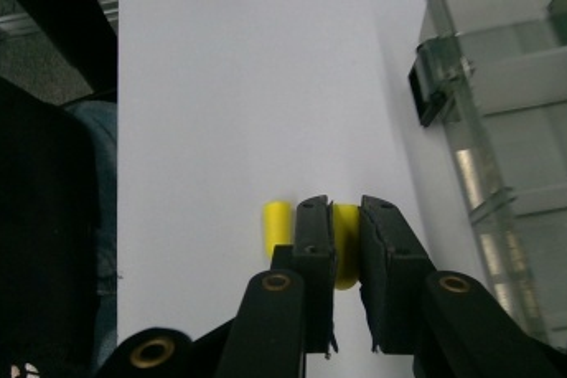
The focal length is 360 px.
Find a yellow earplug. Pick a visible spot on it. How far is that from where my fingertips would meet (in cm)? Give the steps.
Where the fingertips would meet: at (336, 218), depth ≈ 11.2 cm
Yellow earplug: at (345, 212), depth ≈ 9.3 cm
Forward = object depth - fingertip depth = 9.3 - 11.2 = -1.9 cm
Right of the fingertips ≈ 0.1 cm
Down from the fingertips ≈ -0.3 cm
Distance = sqrt(forward^2 + right^2 + down^2) = sqrt((-1.9)^2 + 0.1^2 + (-0.3)^2) = 1.9 cm
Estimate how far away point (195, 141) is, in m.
0.18
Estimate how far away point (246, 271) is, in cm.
16.0
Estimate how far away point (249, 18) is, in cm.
20.0
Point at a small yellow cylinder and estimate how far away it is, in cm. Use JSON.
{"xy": [277, 208], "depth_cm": 15.4}
